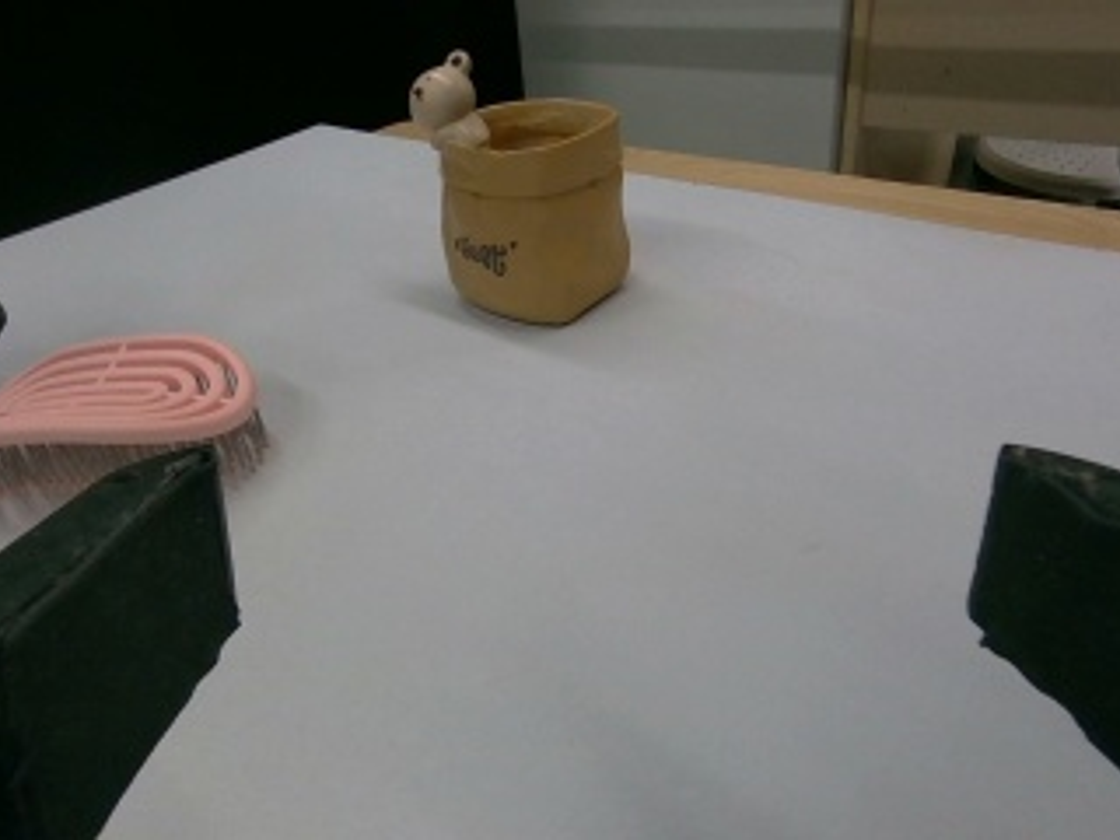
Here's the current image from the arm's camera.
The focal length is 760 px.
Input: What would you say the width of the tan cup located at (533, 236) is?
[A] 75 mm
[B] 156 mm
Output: A
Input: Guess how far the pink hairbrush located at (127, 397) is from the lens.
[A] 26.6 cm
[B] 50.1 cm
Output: A
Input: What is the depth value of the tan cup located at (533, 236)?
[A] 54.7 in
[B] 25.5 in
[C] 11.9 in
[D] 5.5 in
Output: C
